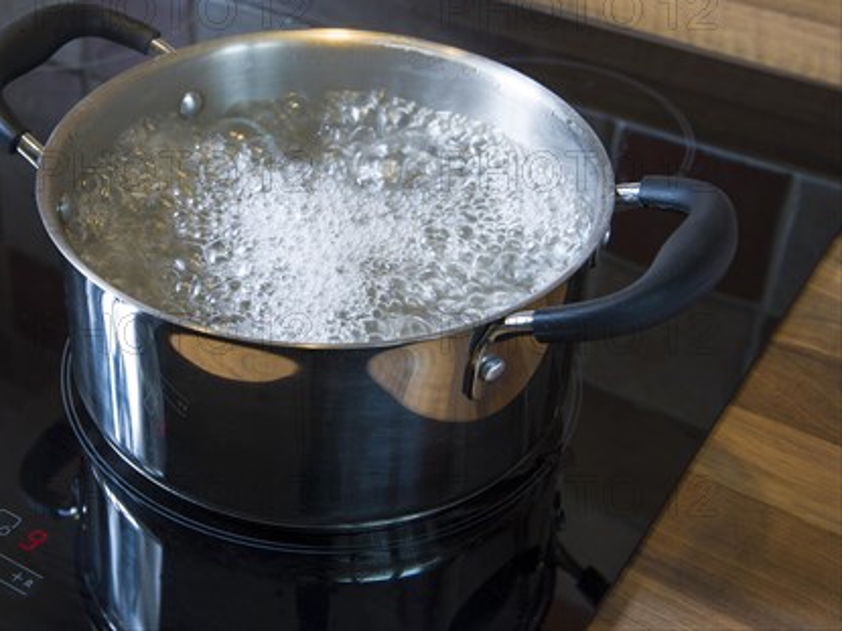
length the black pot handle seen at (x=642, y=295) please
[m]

0.109 m

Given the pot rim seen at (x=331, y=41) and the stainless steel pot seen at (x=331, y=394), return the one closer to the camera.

The stainless steel pot

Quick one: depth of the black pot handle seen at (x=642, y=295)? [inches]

28.4 in

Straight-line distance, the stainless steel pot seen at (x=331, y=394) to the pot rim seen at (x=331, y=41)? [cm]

20.6 cm

